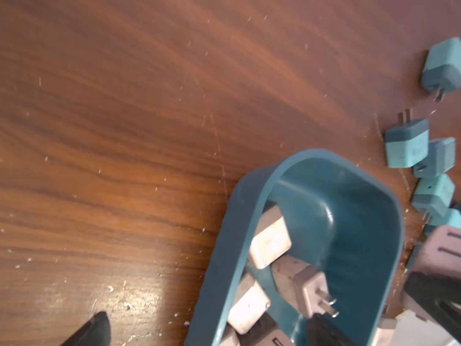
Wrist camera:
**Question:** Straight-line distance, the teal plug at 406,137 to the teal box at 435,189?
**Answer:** about 4.2 inches

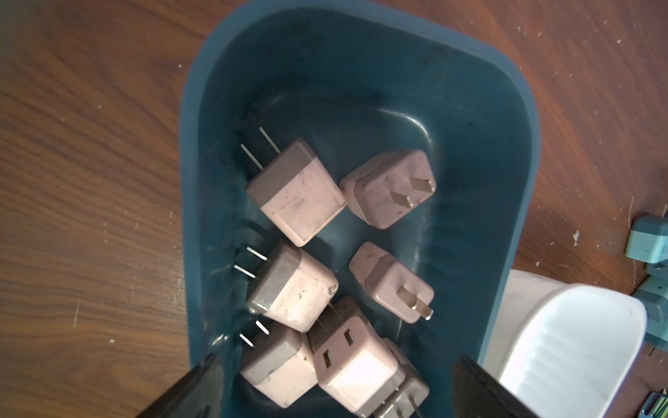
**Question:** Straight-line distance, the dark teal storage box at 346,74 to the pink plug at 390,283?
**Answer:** about 4.3 inches

